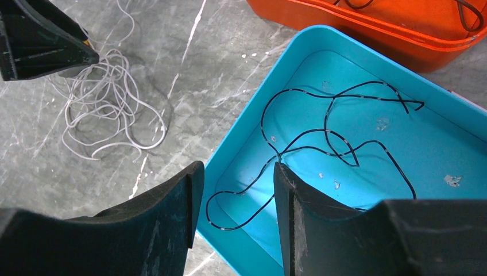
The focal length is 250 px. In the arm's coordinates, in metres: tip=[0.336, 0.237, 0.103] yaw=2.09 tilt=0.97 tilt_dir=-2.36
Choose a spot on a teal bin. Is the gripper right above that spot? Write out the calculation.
Teal bin: at (433, 138)
Spot straight below the gripper: (278, 161)
Gap right in the picture ≈ 0.124 m
Gap up in the picture ≈ 0.019 m
Picture right, in the arm's axes = (cos(yaw), sin(yaw)) = (cos(2.09), sin(2.09)) = (-0.496, 0.868)
Picture up, in the arm's axes = (-sin(yaw), cos(yaw)) = (-0.868, -0.496)
Move = gap right × picture right + gap up × picture up = 0.124 × (-0.496, 0.868) + 0.019 × (-0.868, -0.496) = (-0.078, 0.098) m
New position = tip + move = (0.336, 0.237) + (-0.078, 0.098) = (0.258, 0.335) m
Distance to move = √((-0.078)² + 0.098²) = 0.125 m
Lined up (within 0.02 m)? 0.125 ≥ 0.02, so no
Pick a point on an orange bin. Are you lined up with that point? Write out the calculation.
Orange bin: at (421, 48)
Spot straight below the gripper: (278, 161)
Gap right in the picture ≈ 0.107 m
Gap up in the picture ≈ 0.074 m
Picture right, in the arm's axes = (cos(yaw), sin(yaw)) = (cos(2.09), sin(2.09)) = (-0.496, 0.868)
Picture up, in the arm's axes = (-sin(yaw), cos(yaw)) = (-0.868, -0.496)
Move = gap right × picture right + gap up × picture up = 0.107 × (-0.496, 0.868) + 0.074 × (-0.868, -0.496) = (-0.117, 0.056) m
New position = tip + move = (0.336, 0.237) + (-0.117, 0.056) = (0.219, 0.293) m
Distance to move = √((-0.117)² + 0.056²) = 0.130 m
Lined up (within 0.02 m)? 0.130 ≥ 0.02, so no
